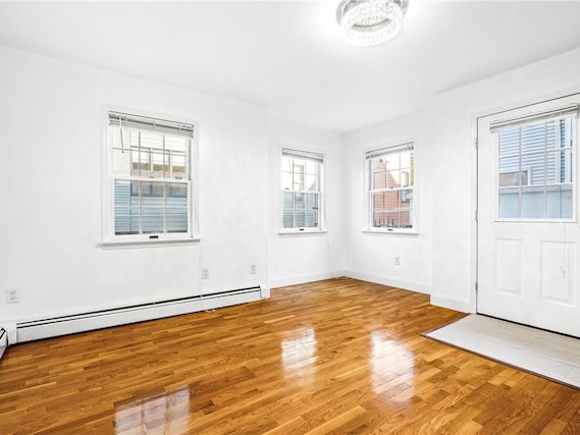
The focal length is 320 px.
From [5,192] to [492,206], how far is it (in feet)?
15.3

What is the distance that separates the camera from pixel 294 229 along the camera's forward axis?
201 inches

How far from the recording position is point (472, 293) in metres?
3.58

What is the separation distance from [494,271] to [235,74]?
134 inches

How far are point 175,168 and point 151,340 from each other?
1.88 m

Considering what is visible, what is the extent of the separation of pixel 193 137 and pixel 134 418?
2873 mm

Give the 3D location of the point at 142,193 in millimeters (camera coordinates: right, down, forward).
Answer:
(-1626, -267, 3421)

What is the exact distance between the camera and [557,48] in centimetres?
284

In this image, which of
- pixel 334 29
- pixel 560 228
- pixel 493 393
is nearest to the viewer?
pixel 493 393

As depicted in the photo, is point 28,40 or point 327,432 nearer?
point 327,432

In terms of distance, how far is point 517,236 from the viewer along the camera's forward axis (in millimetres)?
3250

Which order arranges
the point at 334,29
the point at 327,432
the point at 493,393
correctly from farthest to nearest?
the point at 334,29 → the point at 493,393 → the point at 327,432

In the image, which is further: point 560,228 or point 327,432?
point 560,228

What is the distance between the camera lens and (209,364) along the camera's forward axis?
235 centimetres

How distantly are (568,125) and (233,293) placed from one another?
382cm

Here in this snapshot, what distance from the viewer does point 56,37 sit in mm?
2530

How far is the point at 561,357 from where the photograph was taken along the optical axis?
2.49 m

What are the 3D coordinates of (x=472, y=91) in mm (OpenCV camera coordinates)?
(2016, -1399, 3569)

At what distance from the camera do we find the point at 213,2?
215cm

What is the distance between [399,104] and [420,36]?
5.49ft

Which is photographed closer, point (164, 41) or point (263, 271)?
point (164, 41)

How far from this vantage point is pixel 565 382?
2118mm

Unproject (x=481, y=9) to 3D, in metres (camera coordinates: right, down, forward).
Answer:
(1.35, -1.47, 2.27)
